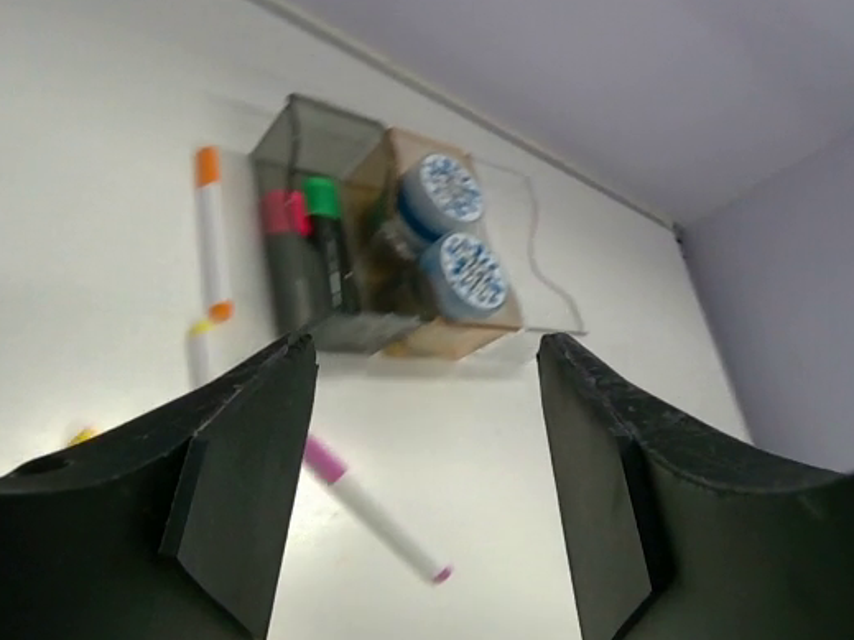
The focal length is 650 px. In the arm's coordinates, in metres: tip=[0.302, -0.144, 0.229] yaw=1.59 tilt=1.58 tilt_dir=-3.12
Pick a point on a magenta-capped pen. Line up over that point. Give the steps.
Magenta-capped pen: at (326, 466)
Where the gripper would land: (114, 564)
Offset right in the image ≈ 0.096 m
Offset up in the image ≈ 0.070 m
Image right, in the arm's axes = (cos(yaw), sin(yaw)) = (cos(1.59), sin(1.59)) = (-0.019, 1.000)
Image up, in the arm's axes = (-sin(yaw), cos(yaw)) = (-1.000, -0.019)
Move = offset right × image right + offset up × image up = 0.096 × (-0.019, 1.000) + 0.070 × (-1.000, -0.019) = (-0.072, 0.095) m
New position = tip + move = (0.302, -0.144) + (-0.072, 0.095) = (0.230, -0.049) m
Length of the move = √((-0.072)² + 0.095²) = 0.119 m
Already lined up (within 0.02 m)? 0.119 ≥ 0.02, so no
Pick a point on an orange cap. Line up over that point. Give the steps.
Orange cap: at (206, 157)
Where the gripper would land: (114, 564)
Offset right in the image ≈ -0.023 m, ignoring height (the point only appears right of the landing spot because of the viewpoint)
Offset up in the image ≈ 0.248 m
Image right, in the arm's axes = (cos(yaw), sin(yaw)) = (cos(1.59), sin(1.59)) = (-0.019, 1.000)
Image up, in the arm's axes = (-sin(yaw), cos(yaw)) = (-1.000, -0.019)
Move = offset right × image right + offset up × image up = -0.023 × (-0.019, 1.000) + 0.248 × (-1.000, -0.019) = (-0.248, -0.028) m
New position = tip + move = (0.302, -0.144) + (-0.248, -0.028) = (0.054, -0.172) m
Length of the move = √((-0.248)² + (-0.028)²) = 0.250 m
Already lined up (within 0.02 m)? 0.250 ≥ 0.02, so no
